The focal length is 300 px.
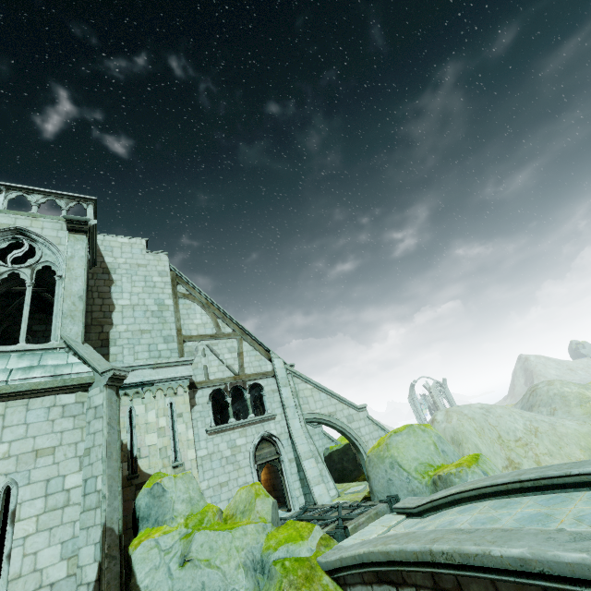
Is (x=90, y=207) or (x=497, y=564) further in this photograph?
(x=90, y=207)

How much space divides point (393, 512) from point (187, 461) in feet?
24.5

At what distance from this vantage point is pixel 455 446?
3722 centimetres

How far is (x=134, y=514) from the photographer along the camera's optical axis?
8523mm

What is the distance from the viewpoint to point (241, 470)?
12.8m

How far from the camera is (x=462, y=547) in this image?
403 cm

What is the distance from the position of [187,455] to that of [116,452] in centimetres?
415

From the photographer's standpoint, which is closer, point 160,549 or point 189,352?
point 160,549

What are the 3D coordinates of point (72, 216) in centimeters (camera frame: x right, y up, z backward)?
(-804, 285, -1066)

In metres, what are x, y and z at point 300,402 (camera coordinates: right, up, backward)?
(0.27, -5.68, -15.75)

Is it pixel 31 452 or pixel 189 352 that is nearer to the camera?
pixel 31 452

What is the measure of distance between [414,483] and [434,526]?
144 inches

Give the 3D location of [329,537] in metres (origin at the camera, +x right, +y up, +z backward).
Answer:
(0.83, -5.95, -7.25)

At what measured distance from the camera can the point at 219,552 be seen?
684cm

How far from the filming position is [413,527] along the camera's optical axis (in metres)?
7.39

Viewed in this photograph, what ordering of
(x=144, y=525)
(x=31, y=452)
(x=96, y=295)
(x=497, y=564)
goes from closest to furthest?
(x=497, y=564) < (x=31, y=452) < (x=144, y=525) < (x=96, y=295)

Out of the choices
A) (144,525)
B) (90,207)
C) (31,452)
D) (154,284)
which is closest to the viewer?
(31,452)

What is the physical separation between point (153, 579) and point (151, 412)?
555 centimetres

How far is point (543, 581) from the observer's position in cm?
332

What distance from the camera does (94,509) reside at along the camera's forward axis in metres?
6.83

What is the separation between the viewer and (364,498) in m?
12.5

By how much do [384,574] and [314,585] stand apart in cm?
180

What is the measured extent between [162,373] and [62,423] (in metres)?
4.60
